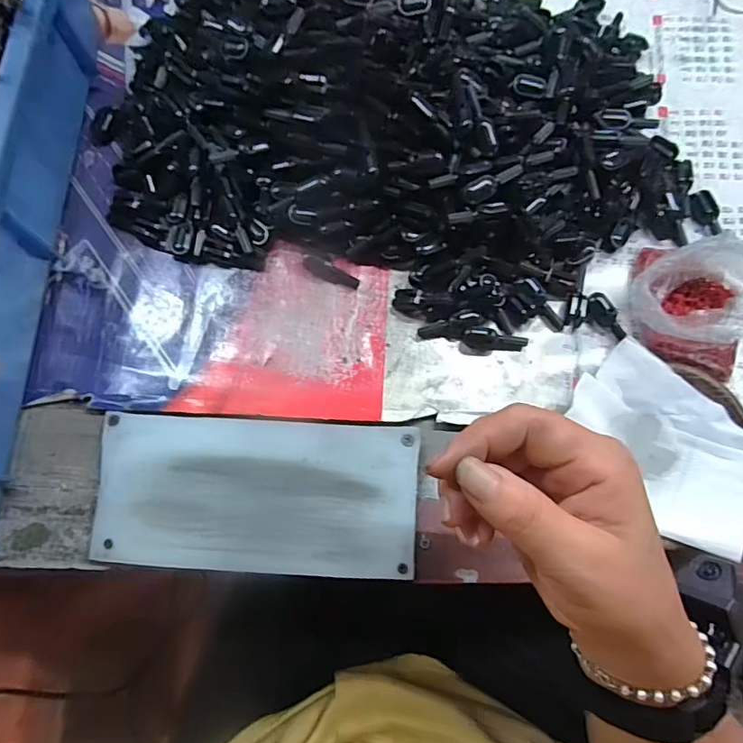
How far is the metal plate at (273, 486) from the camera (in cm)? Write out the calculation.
Endpoints: (96, 490), (417, 504)
Physical size: about 20.0 cm
Size in the image = sqrt((417 - 96)^2 + (504 - 490)^2) = 321 px
Focal length: about 510 px
Distance = focal length * physical size / size in the image = 510 * 20.0 / 321 = 31.8 cm
